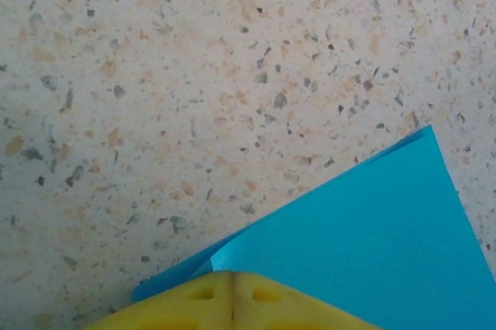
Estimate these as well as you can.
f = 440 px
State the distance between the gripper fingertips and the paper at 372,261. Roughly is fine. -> It measures 4 centimeters.
